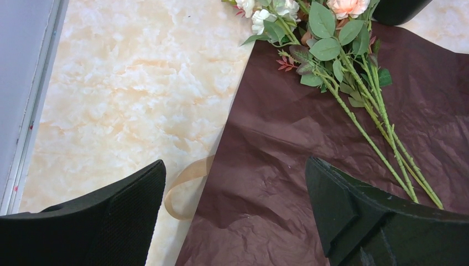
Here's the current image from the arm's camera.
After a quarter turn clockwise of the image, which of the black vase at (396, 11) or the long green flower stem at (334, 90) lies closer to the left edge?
the long green flower stem

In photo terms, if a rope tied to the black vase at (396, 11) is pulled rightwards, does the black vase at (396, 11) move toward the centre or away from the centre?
away from the centre

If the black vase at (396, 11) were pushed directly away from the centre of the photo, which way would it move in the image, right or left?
right

